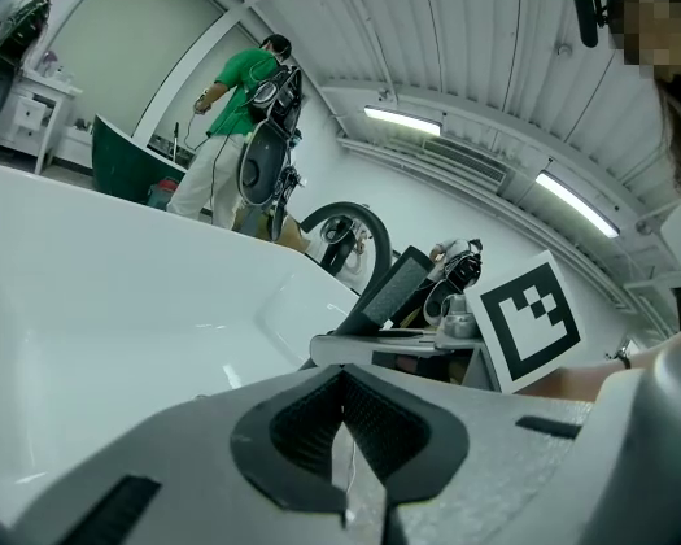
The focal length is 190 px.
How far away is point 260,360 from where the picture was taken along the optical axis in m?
0.82

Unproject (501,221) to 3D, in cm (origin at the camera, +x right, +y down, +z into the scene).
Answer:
(269.3, -84.4, 269.2)

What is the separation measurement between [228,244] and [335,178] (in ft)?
12.72

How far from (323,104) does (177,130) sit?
2.58 metres

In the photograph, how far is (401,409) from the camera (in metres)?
0.07

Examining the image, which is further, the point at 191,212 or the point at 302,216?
the point at 302,216

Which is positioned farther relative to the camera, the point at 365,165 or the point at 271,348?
the point at 365,165

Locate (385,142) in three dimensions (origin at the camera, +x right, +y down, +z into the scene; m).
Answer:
(0.925, -2.631, 3.465)

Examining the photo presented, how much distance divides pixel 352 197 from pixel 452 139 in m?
2.16

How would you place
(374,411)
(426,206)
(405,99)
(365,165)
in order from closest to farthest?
1. (374,411)
2. (405,99)
3. (426,206)
4. (365,165)

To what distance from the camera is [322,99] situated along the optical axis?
9.549 feet

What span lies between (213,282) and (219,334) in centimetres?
25.1

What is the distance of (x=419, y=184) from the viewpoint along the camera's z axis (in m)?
3.34

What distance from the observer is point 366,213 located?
29.9 cm

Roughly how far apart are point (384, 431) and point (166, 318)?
863 millimetres

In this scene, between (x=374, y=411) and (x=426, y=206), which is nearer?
(x=374, y=411)

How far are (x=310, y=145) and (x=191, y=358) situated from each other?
3.98 meters

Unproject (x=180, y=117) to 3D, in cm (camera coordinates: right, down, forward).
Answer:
(-210.6, -204.8, 171.5)

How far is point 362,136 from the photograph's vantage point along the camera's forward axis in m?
3.79

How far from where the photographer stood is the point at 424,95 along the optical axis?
1.77 meters

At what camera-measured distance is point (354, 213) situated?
0.31 metres

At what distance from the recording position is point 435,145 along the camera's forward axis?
247.6 cm

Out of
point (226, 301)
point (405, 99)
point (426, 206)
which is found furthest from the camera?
point (426, 206)
